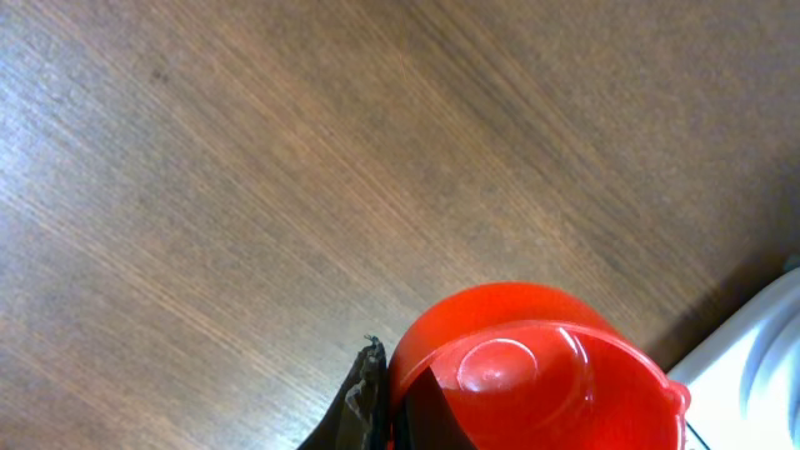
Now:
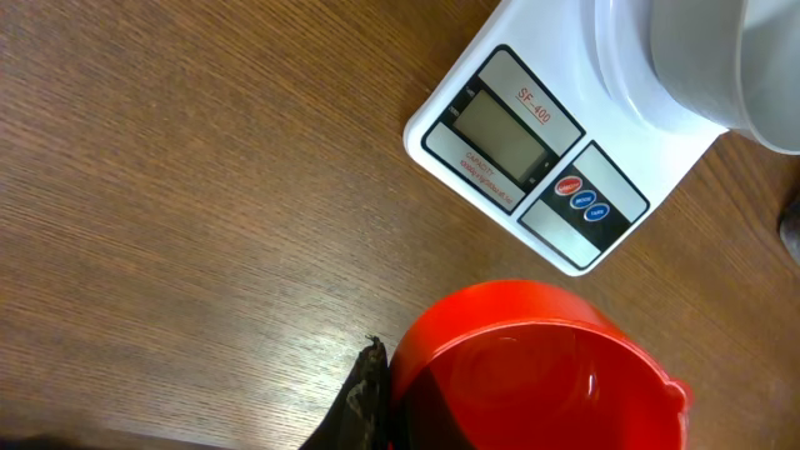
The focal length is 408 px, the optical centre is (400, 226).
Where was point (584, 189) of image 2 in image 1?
out of view
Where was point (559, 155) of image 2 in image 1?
out of view
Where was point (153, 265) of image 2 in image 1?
out of view
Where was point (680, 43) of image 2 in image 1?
out of view
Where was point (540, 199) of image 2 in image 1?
out of view
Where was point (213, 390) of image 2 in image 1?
out of view
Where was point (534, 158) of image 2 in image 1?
out of view
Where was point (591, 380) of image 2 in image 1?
moved
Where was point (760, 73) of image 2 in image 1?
out of view
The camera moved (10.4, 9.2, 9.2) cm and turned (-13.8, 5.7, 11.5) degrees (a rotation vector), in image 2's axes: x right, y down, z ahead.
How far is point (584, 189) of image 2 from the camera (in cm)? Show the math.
Match in image 1: out of view, so can't triangulate
Estimated depth ~ 22.0 cm
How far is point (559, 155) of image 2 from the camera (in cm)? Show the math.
Match in image 1: out of view, so can't triangulate
Estimated depth ~ 20.6 cm
